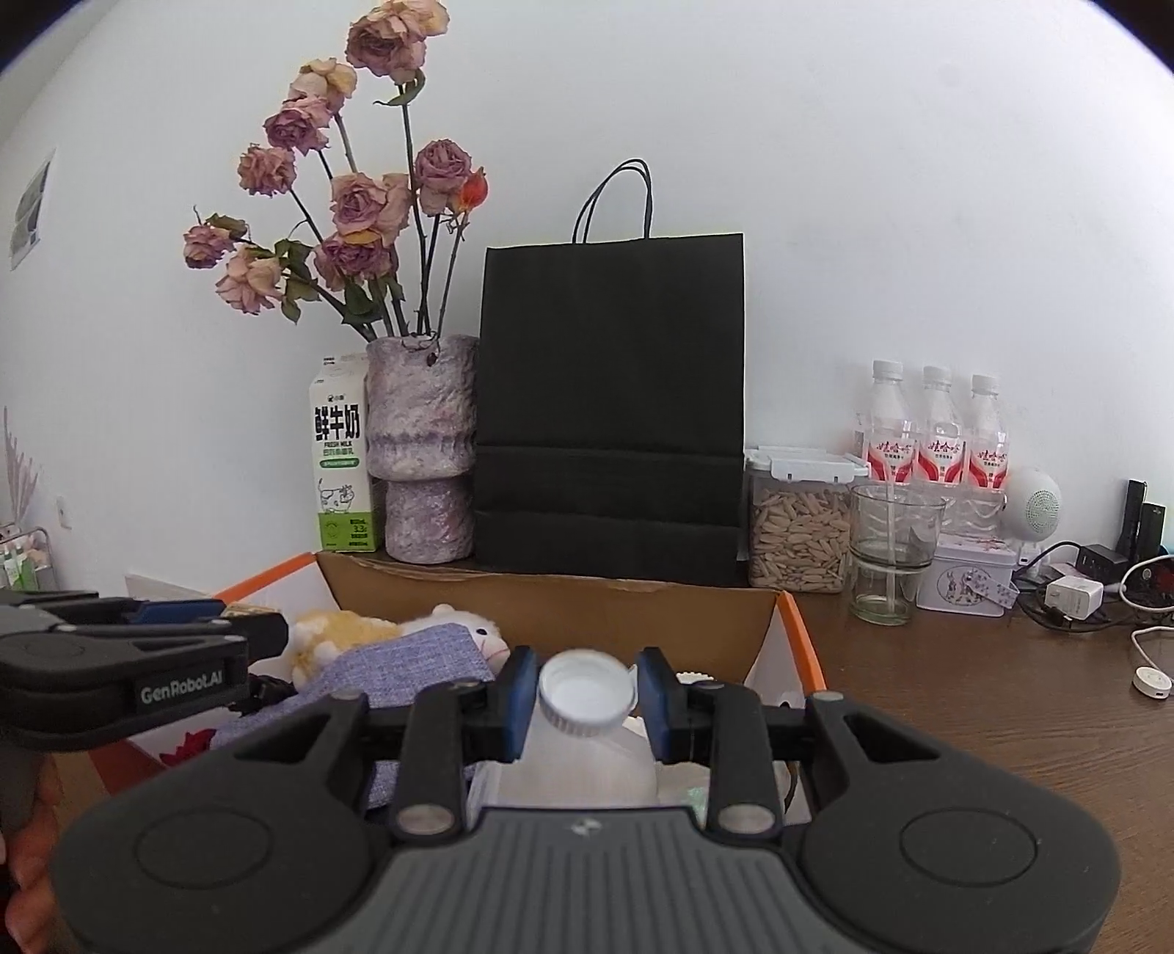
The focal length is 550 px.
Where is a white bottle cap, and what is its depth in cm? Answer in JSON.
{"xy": [585, 687], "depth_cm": 13.0}
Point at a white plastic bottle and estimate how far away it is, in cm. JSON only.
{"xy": [943, 442], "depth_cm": 47.3}
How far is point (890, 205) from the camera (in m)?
0.458
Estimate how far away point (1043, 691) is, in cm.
28.0
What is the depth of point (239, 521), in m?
0.769
